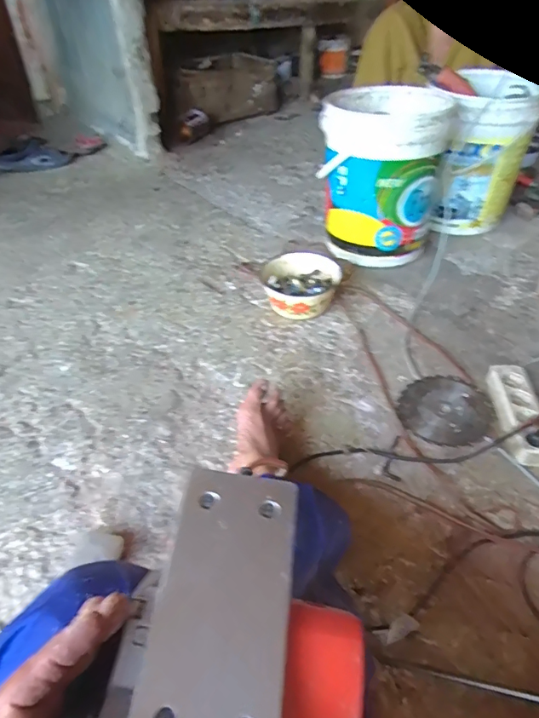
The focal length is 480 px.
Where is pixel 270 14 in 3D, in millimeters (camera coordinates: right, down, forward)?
(4, -1554, 2144)

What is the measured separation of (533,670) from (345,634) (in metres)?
0.457

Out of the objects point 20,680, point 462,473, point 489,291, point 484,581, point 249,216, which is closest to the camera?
point 20,680

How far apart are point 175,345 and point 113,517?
422 mm

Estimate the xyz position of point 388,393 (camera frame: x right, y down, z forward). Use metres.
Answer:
(0.228, 0.067, 0.913)

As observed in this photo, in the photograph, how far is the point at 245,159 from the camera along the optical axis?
1930mm

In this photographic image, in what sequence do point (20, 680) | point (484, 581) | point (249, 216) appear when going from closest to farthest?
point (20, 680) < point (484, 581) < point (249, 216)

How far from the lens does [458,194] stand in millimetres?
1310

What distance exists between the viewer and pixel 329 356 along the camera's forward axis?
1.018 m

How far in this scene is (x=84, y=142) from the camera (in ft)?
6.488

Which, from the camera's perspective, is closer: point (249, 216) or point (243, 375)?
point (243, 375)

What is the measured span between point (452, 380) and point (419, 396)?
0.075 metres

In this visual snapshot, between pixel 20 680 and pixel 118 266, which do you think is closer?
pixel 20 680

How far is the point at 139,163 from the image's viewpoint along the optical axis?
1.862 meters

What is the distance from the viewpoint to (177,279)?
1.242m

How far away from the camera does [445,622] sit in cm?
62.3

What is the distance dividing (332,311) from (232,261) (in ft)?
1.079

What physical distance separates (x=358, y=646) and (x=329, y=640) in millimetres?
18

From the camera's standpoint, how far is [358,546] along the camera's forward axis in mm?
706

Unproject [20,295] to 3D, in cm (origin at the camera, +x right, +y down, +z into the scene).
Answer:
(-61.9, -15.9, 118.6)

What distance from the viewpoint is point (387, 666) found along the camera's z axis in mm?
588

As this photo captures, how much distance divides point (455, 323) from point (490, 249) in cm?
39.8

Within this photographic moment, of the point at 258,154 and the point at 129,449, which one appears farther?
the point at 258,154
